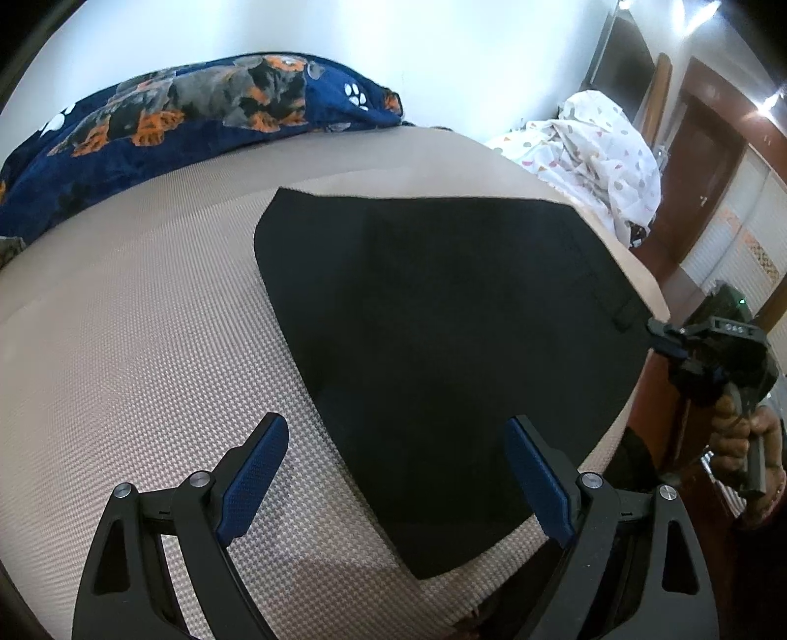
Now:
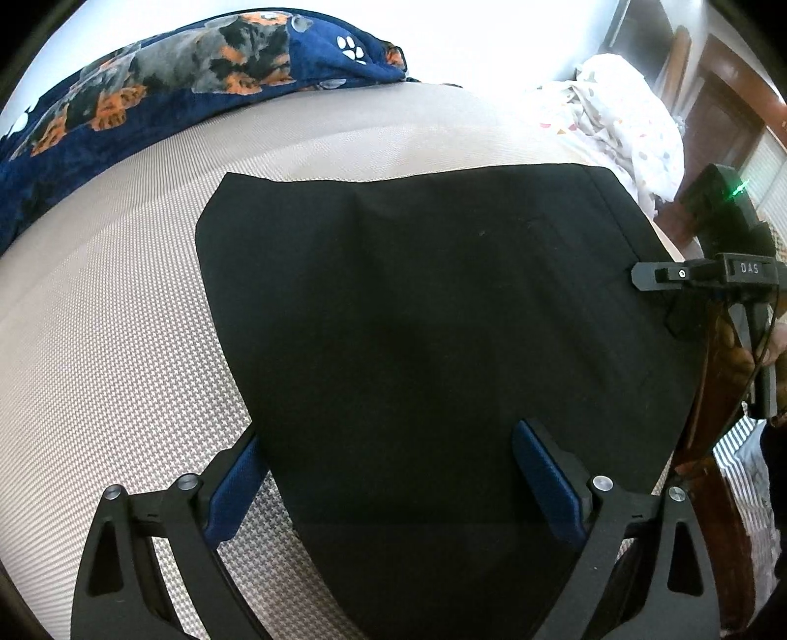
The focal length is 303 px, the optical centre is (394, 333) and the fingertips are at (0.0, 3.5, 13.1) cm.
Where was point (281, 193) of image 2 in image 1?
[321, 205]
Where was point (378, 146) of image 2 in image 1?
[387, 181]
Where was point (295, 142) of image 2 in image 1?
[315, 176]
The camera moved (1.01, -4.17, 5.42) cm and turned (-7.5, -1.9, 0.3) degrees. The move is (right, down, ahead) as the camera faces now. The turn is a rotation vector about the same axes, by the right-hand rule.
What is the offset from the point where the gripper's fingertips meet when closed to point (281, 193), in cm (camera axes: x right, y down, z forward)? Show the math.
Same point in image 1: (321, 205)
Lens distortion: too large to triangulate
Depth ≈ 15.9 cm
Right of the camera ≈ -6.8 cm
Down from the camera ≈ -8.4 cm
From the fingertips = (right, down, depth) - fingertips = (-6.8, -8.4, 15.9) - (0.0, 3.5, 13.1) = (-6.8, -11.9, 2.8) cm
Is that point where the fingertips would close? no
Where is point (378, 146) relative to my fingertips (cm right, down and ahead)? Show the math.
Same point in image 1: (387, 181)
Lens distortion: too large to triangulate
Depth ≈ 24.3 cm
Right of the camera ≈ -1.6 cm
Down from the camera ≈ -17.3 cm
From the fingertips = (right, down, depth) - fingertips = (-1.6, -17.3, 24.3) - (0.0, 3.5, 13.1) = (-1.6, -20.8, 11.2) cm
Is that point where the fingertips would close? no
